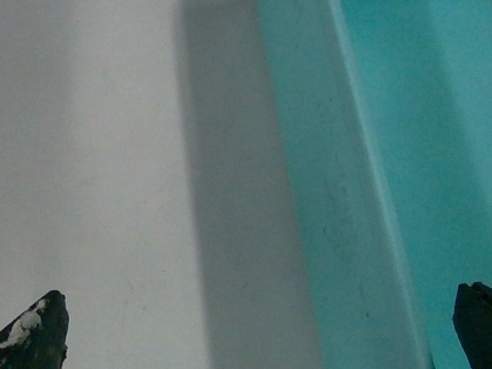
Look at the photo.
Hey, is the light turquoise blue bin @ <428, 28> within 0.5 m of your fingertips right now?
yes
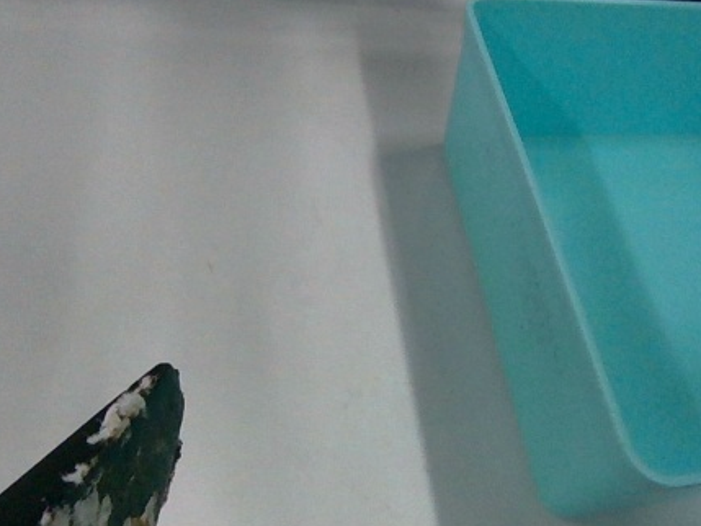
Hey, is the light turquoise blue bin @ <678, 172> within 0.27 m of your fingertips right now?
no
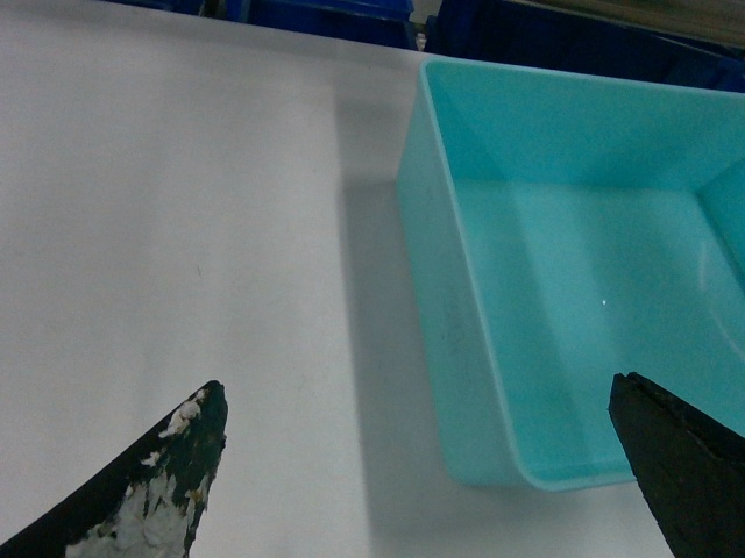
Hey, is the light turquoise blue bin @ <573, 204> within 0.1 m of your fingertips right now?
no
